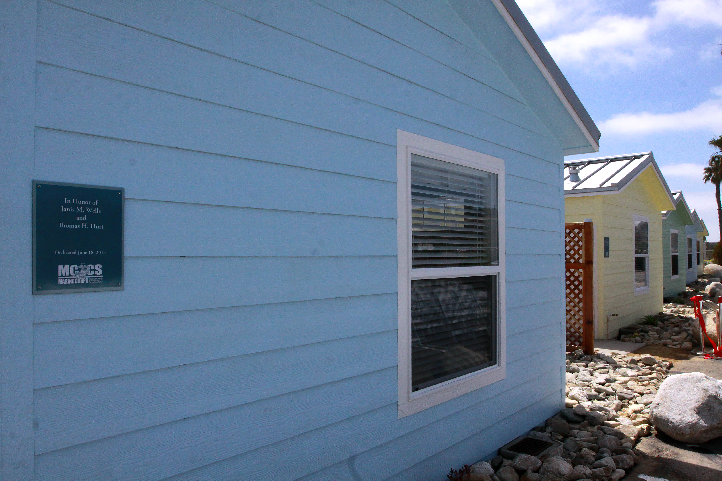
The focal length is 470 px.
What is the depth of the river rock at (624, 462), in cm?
374.8
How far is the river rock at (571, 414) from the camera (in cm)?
472.7
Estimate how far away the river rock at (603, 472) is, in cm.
351.6
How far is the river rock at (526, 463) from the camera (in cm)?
345.7
